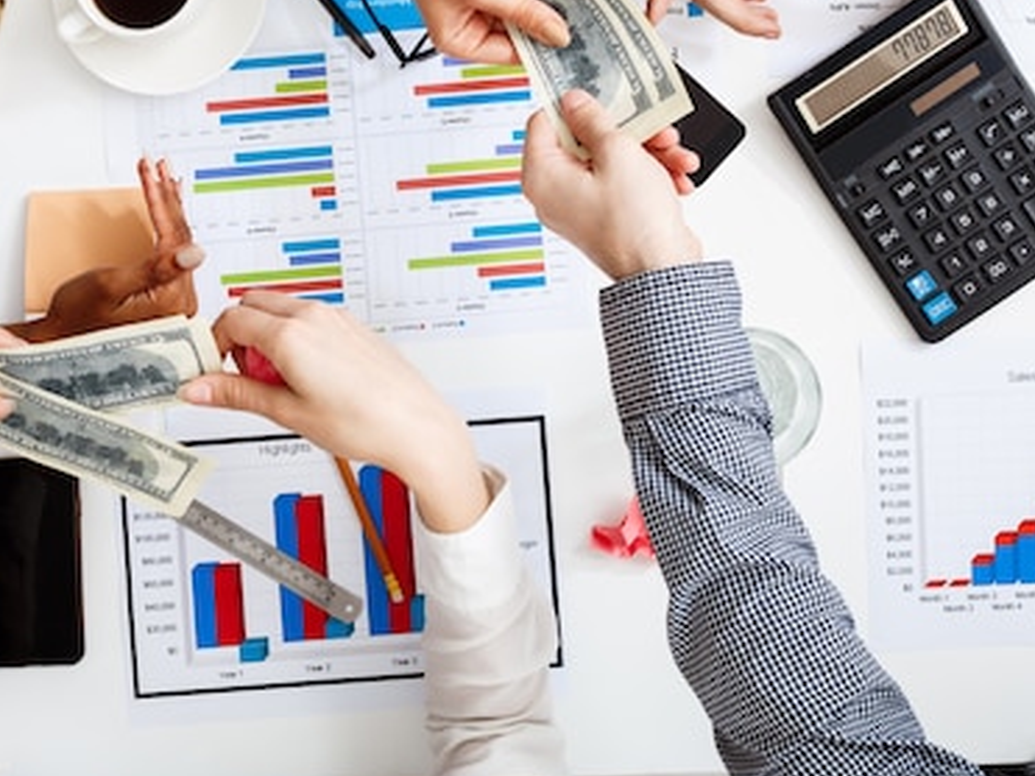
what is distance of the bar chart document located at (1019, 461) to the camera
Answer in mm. 1240 mm
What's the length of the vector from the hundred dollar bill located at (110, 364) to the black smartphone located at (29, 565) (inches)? 7.3 in
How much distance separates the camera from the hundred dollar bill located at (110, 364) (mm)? 1125 mm
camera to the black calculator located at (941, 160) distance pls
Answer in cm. 122.2 cm
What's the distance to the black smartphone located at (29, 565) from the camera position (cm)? 121.9 cm
